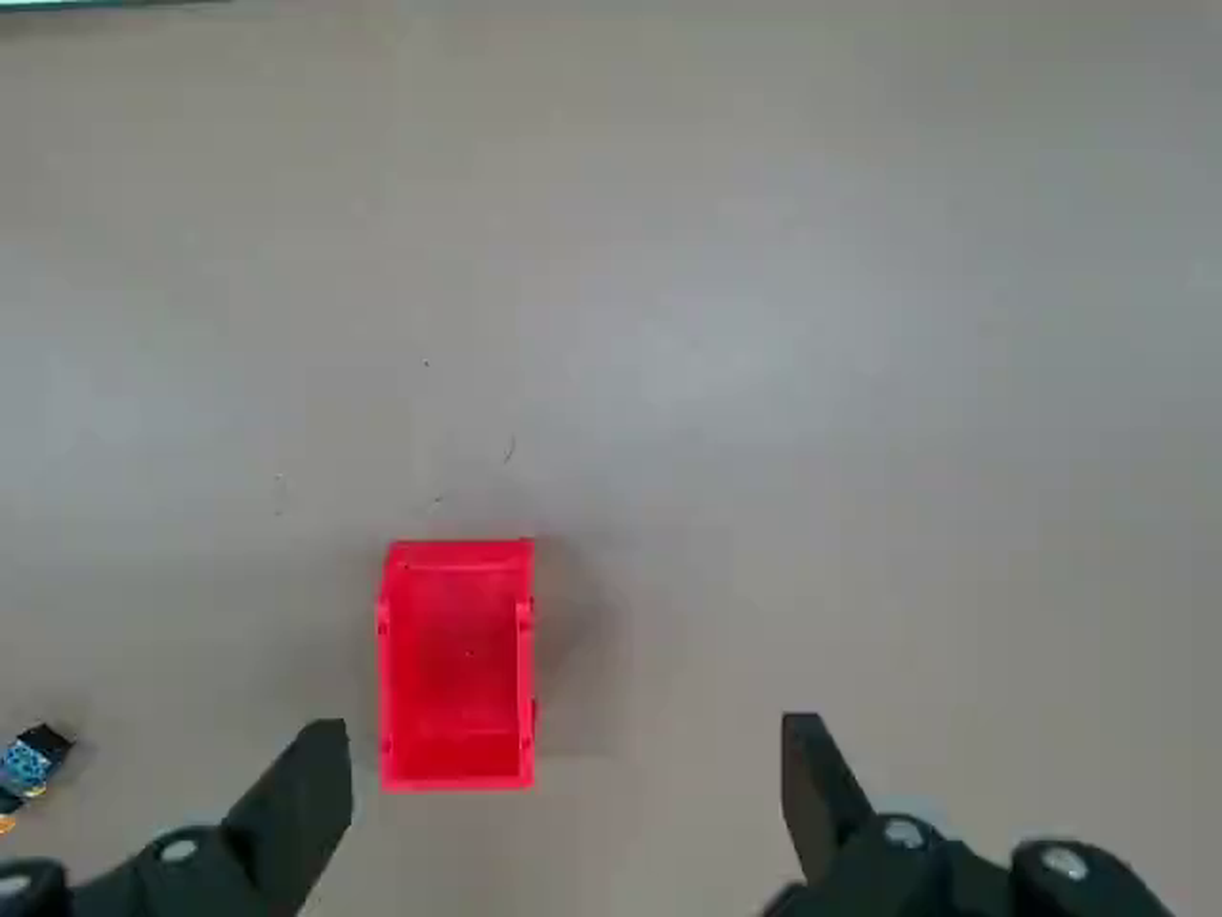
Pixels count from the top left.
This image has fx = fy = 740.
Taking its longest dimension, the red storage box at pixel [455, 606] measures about 183 mm.
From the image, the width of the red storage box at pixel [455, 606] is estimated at 110 mm.
